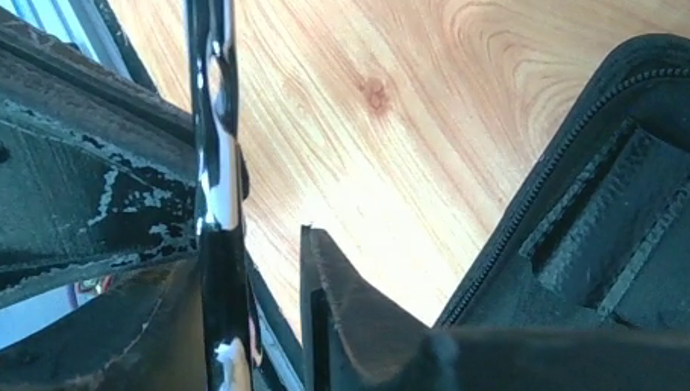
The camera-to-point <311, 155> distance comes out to 28.8 centimetres.
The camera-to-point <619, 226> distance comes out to 18.8 centimetres.
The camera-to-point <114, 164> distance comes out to 8.6 centimetres.
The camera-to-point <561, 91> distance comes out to 20.9 centimetres.
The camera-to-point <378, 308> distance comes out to 9.4 centimetres.
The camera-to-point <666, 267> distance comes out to 18.7 centimetres.
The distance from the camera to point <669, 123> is 17.6 centimetres.
